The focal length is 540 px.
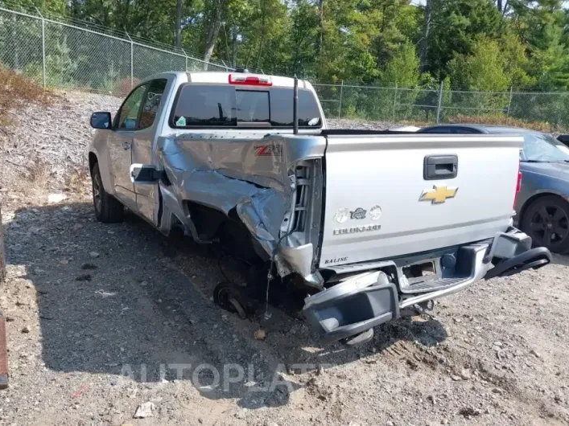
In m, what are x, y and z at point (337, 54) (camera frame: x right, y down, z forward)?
(3.44, -10.29, 34.69)

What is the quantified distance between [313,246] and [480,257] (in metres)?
1.50

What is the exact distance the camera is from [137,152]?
5452 mm

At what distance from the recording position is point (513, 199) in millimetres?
4138

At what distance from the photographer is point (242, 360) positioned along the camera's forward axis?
12.5 ft

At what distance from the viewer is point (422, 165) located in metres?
3.47

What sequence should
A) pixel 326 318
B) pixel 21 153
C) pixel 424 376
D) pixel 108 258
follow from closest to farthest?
pixel 326 318 < pixel 424 376 < pixel 108 258 < pixel 21 153

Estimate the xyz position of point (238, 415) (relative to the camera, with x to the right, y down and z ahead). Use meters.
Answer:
(-0.27, 1.21, 3.21)

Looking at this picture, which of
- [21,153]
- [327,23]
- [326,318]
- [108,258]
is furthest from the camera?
[327,23]

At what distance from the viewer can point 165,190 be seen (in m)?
4.73

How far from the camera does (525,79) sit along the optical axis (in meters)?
36.9

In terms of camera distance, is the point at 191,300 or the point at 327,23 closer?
the point at 191,300

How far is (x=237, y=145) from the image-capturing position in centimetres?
379

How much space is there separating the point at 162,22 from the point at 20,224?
30993 mm

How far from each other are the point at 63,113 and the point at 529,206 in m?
9.82

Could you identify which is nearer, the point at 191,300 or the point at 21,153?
the point at 191,300

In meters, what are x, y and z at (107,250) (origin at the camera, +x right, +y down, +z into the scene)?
(-2.01, 0.43, 6.10)

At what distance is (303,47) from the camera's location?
3738cm

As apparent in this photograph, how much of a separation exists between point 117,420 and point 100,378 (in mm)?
484

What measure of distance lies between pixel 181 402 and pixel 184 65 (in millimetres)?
18316

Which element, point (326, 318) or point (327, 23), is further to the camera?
point (327, 23)

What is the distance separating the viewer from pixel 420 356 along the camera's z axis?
3.94 metres

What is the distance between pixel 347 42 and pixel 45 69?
25.1 m
